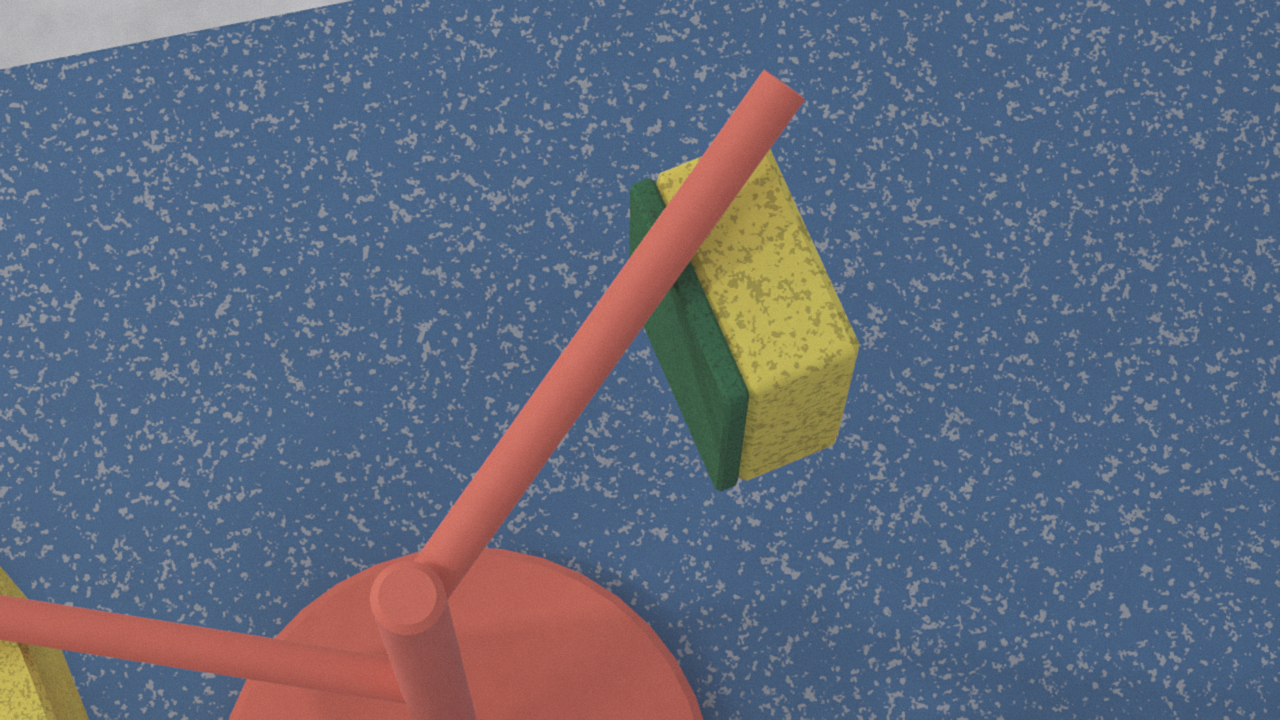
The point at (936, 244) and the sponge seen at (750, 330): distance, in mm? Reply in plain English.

Straight line: 356 millimeters.

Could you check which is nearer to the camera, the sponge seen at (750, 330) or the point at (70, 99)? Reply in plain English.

It looks like the sponge seen at (750, 330) is nearer.

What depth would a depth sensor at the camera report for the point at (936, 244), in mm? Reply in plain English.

The depth is 1146 millimeters.

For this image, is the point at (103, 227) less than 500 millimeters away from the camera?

Nope.

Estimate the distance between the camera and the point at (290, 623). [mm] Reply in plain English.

That's 1099 millimeters.

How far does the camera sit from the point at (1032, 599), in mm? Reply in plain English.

It's 1114 millimeters away.

